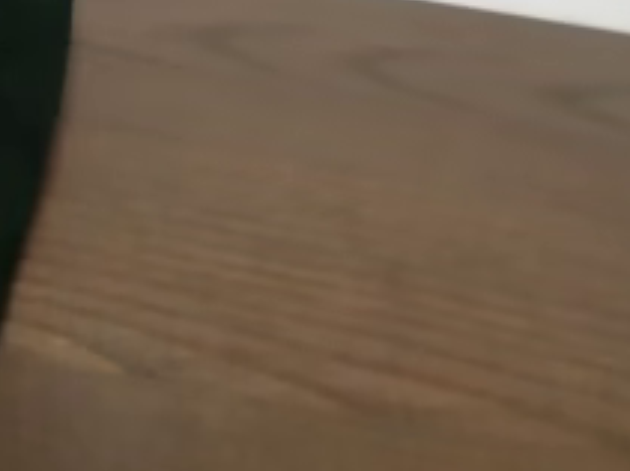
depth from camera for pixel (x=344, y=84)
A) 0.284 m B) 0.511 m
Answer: B
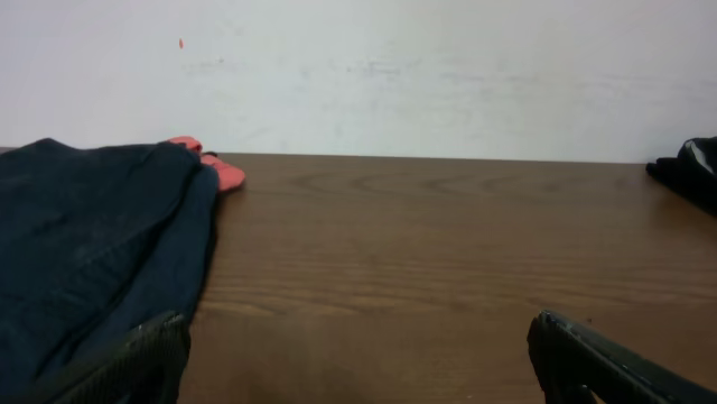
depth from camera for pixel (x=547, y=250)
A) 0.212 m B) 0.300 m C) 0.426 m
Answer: C
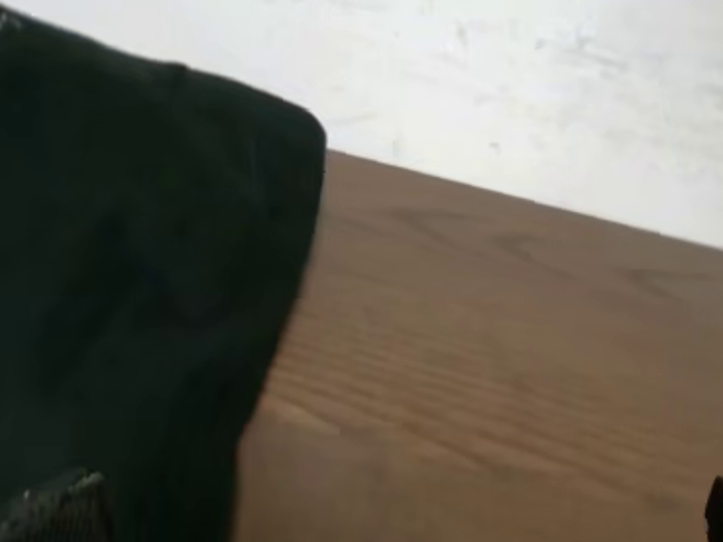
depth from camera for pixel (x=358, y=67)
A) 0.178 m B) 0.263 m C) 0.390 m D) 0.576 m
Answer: D
